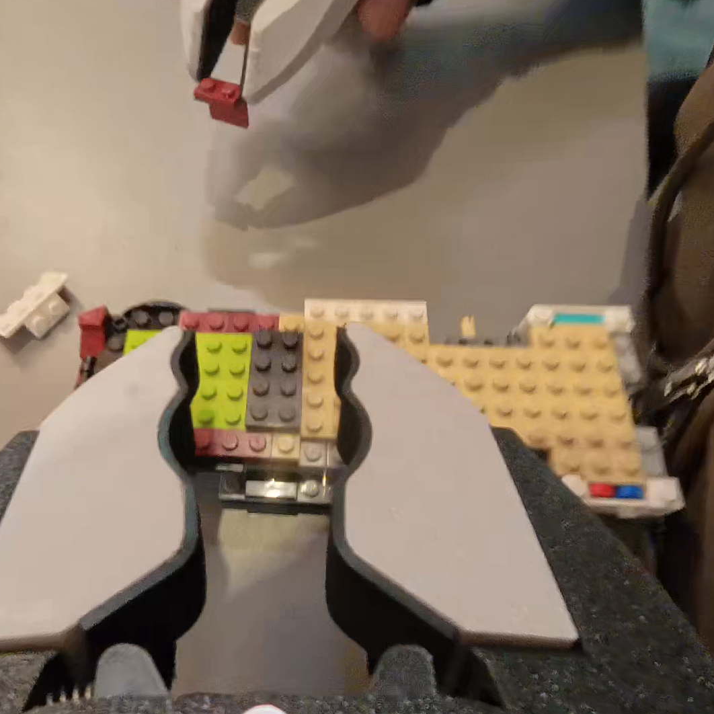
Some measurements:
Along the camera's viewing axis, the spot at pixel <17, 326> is 7in out.
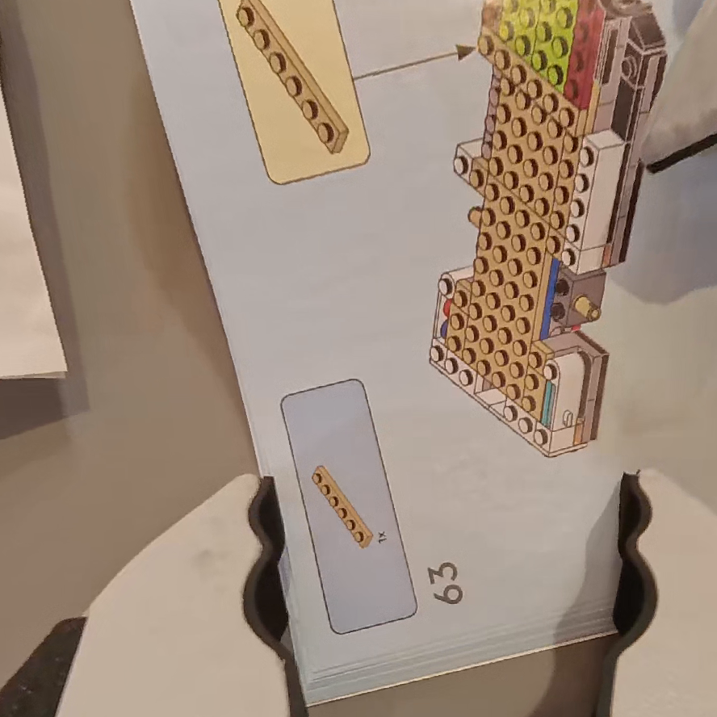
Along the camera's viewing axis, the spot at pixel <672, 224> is 6in out.
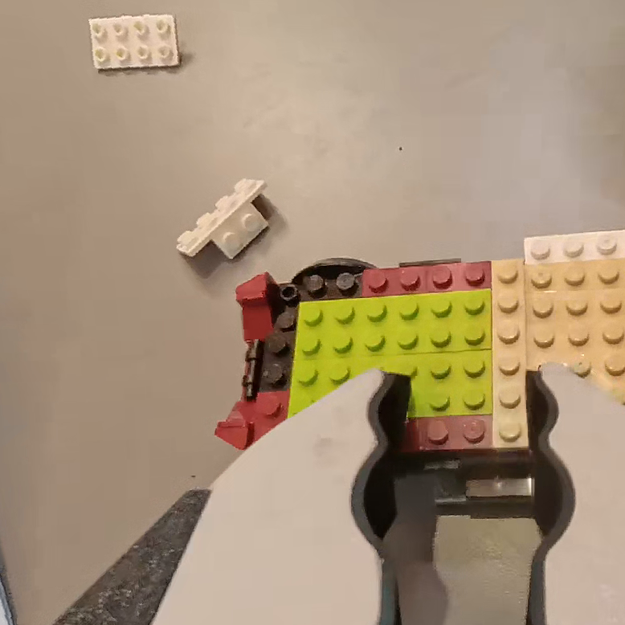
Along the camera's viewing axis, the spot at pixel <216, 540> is 3in out.
